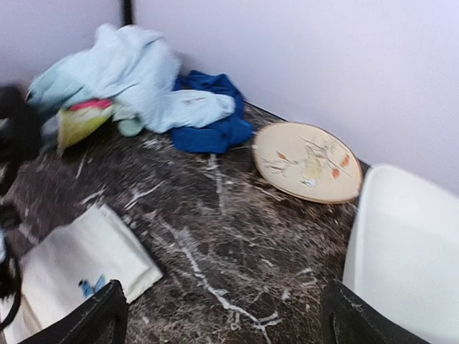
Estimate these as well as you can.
Moving the royal blue towel at (226, 132) over to the cream-white cloth towel at (95, 250) requires a horizontal shift in the frame to the left.
The answer for where the royal blue towel at (226, 132) is vertically in the image relative to the cream-white cloth towel at (95, 250) is up.
Camera depth of the royal blue towel at (226, 132) relative to the cream-white cloth towel at (95, 250): farther.
